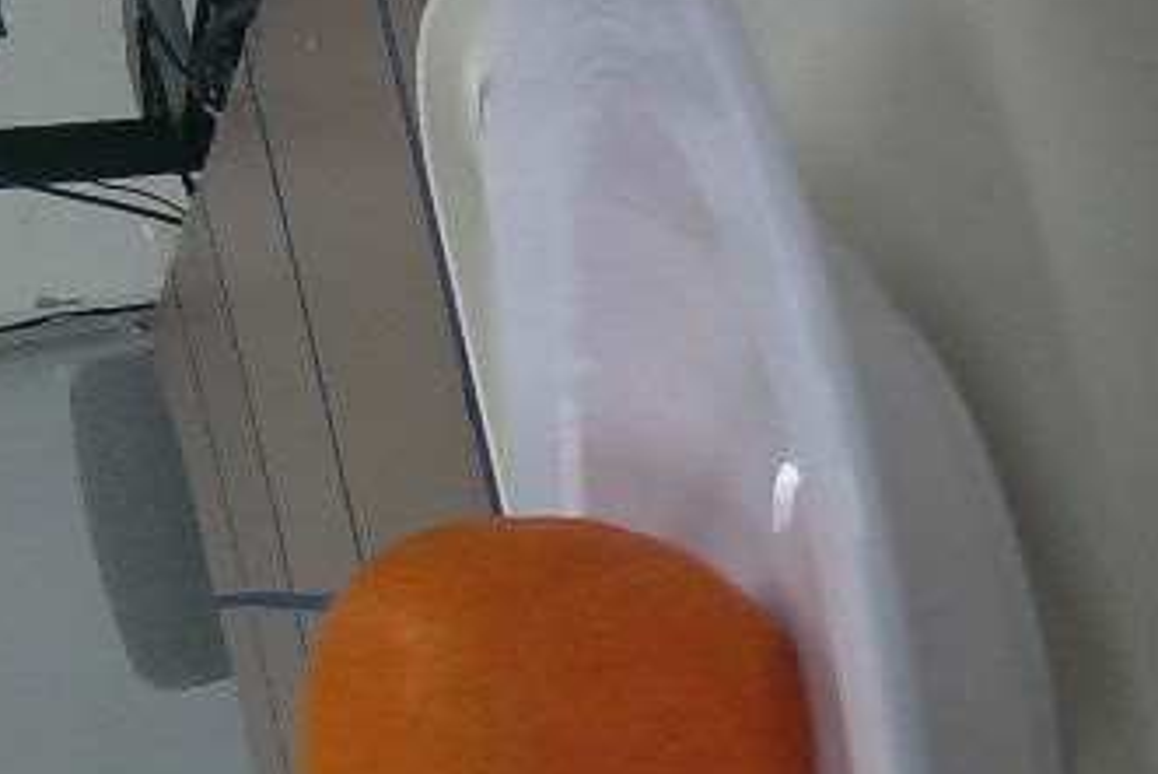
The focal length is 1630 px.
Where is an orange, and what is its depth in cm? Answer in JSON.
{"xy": [558, 758], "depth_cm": 17.4}
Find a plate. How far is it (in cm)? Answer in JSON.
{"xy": [617, 232], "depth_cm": 24.1}
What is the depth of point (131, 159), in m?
1.099
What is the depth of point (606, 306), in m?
0.251
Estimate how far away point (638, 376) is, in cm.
25.2
